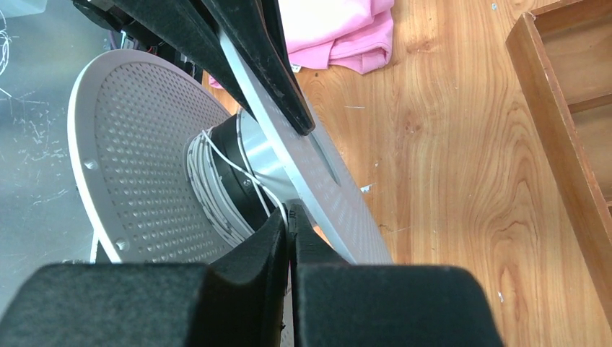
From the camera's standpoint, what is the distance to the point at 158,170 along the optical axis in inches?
5.30

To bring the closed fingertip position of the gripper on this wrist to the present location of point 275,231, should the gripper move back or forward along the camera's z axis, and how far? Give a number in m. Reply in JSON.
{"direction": "back", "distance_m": 0.042}

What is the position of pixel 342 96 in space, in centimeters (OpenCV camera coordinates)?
(4.6, -8.7, 36.2)

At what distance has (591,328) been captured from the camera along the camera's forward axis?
0.264m

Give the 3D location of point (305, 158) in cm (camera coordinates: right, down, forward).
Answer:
(0.1, -0.4, 10.6)

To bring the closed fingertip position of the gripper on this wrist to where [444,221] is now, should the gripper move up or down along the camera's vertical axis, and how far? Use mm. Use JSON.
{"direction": "down", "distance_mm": 31}

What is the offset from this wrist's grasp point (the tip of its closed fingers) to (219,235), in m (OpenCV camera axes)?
(-0.035, 0.011, 0.002)

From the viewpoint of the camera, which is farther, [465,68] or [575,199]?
[465,68]

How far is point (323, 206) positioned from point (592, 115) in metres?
0.326

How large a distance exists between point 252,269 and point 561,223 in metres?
0.323

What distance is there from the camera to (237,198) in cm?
14.8

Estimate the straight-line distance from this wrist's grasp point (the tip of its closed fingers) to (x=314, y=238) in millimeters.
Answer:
49

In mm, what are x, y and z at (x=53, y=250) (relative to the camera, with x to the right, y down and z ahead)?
(-381, 120, 468)

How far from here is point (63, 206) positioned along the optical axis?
18.67 inches

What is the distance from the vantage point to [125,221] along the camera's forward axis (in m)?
0.104

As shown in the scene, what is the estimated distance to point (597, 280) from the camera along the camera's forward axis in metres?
0.261

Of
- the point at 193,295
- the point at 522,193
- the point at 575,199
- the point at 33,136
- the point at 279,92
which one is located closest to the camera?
the point at 193,295

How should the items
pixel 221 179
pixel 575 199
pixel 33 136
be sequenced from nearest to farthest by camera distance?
1. pixel 221 179
2. pixel 575 199
3. pixel 33 136

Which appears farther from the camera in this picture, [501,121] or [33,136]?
[33,136]

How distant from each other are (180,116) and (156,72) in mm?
28

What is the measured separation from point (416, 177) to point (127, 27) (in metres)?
0.402

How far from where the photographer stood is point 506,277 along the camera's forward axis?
0.288 metres

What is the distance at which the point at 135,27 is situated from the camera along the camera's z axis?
1.315 ft

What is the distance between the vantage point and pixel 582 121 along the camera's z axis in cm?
28.3

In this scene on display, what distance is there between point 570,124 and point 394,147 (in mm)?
147

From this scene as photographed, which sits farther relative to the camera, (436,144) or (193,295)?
(436,144)

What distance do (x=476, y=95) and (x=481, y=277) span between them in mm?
181
